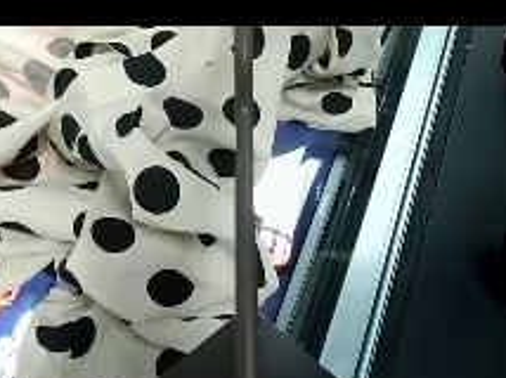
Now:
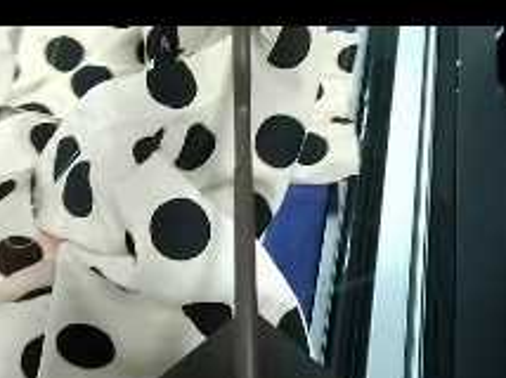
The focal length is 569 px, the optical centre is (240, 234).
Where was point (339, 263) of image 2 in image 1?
[339, 189]
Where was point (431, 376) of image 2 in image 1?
[398, 279]
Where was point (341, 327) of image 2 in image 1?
[332, 235]
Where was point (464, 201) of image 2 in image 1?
[451, 154]
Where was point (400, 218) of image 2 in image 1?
[397, 164]
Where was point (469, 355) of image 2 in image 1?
[431, 266]
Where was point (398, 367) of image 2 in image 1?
[373, 271]
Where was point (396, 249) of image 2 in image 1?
[389, 186]
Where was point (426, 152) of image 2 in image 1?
[429, 117]
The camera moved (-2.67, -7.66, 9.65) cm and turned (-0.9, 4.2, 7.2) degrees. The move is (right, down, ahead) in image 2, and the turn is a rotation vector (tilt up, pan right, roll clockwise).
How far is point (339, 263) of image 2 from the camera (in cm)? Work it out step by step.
Same point in image 1: (339, 189)
Lens distortion: small
Without the rotation = (339, 189) rotated by (0.9, -4.2, -7.2) degrees = (290, 171)
Disparity in y = 171 - 263 = -92 px
Pixels from centre = 171 - 234 = -63 px
Depth = (focal length * move down - pixels from centre * move ahead) / disparity = (569 * (-7.66) - (-63) * 9.65) / (-92) = (-4358.54 - (-607.95)) / (-92) = -3750.59 / (-92) = 40.8 cm
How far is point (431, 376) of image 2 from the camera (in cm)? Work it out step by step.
Same point in image 1: (398, 279)
Lens distortion: small
Without the rotation = (398, 279) rotated by (0.9, -4.2, -7.2) degrees = (358, 252)
Disparity in y = 252 - 376 = -124 px
Pixels from centre = 252 - 234 = 18 px
Depth = (focal length * move down - pixels from centre * move ahead) / disparity = (569 * (-7.66) - 18 * 9.65) / (-124) = (-4358.54 - 173.7) / (-124) = -4532.24 / (-124) = 36.6 cm
